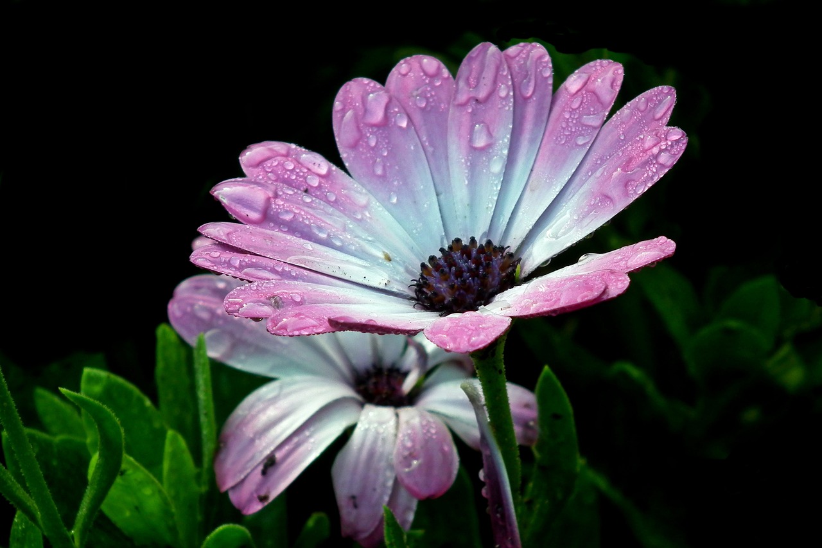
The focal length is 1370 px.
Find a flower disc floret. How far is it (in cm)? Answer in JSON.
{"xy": [464, 276], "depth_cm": 17.2}
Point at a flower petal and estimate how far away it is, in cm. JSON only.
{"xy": [311, 255], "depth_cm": 16.0}
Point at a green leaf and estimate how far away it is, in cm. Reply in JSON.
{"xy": [551, 459], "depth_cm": 17.2}
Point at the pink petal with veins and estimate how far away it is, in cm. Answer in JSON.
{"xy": [293, 456], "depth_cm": 17.1}
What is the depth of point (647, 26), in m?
0.203
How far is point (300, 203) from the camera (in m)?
0.166
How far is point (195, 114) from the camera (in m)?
0.225
